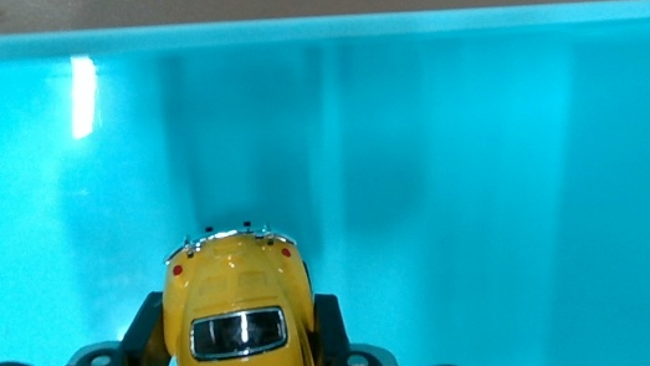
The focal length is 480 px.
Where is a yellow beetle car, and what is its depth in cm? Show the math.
Position in the image: (236, 293)
Endpoints: (164, 334), (313, 325)
Apparent span = √((313 - 164)² + (334 - 325)²) = 149 px
Actual span ≈ 4.3 cm
Distance from the camera = focal length × actual span / apparent span = 480 × 4.3 / 149 = 13.9 cm
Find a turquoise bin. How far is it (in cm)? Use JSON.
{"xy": [460, 163], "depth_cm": 19.2}
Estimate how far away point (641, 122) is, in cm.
19.7
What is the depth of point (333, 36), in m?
0.175
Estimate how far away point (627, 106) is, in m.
0.195
